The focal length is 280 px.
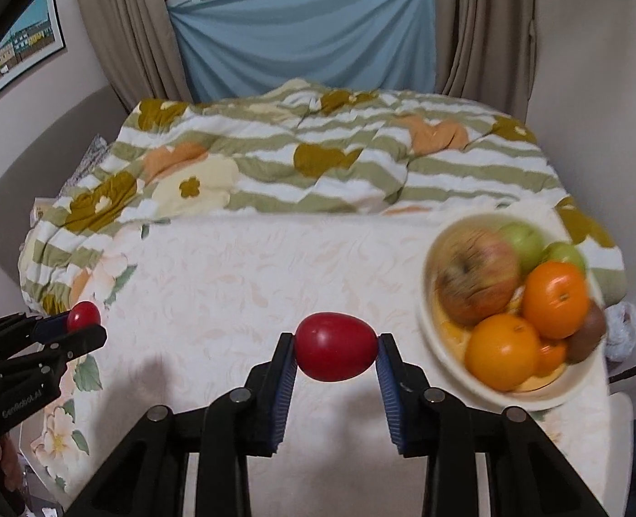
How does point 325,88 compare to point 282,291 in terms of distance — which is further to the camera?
point 325,88

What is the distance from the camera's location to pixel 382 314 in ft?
0.769

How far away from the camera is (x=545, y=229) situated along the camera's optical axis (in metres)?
0.221

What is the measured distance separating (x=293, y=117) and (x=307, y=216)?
2.452 ft

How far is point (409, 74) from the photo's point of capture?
3.750ft

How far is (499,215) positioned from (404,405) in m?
0.254

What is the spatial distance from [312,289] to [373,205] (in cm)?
34.0

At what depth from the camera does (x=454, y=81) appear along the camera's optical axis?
3.212 ft

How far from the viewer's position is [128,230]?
376 mm

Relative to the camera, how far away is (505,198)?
0.502 m

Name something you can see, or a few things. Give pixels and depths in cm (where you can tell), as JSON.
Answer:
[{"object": "white plastic bag", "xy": [623, 330]}, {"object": "apple", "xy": [477, 275], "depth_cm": 17.2}, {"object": "cream bowl", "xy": [451, 371]}, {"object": "blue cloth", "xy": [306, 48], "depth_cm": 110.4}, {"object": "oval red fruit", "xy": [336, 347], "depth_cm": 10.4}, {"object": "striped floral quilt", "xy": [325, 161], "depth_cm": 65.8}]

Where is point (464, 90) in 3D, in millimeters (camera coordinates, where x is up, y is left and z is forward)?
(799, -665, 999)

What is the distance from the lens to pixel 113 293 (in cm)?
29.9

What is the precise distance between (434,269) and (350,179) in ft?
1.223

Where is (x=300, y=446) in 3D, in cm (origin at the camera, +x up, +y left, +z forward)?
(-14.0, 1.6, 17.5)

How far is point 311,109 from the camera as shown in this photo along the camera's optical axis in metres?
0.940

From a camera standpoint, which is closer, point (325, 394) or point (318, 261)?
point (325, 394)

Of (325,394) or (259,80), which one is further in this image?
(259,80)
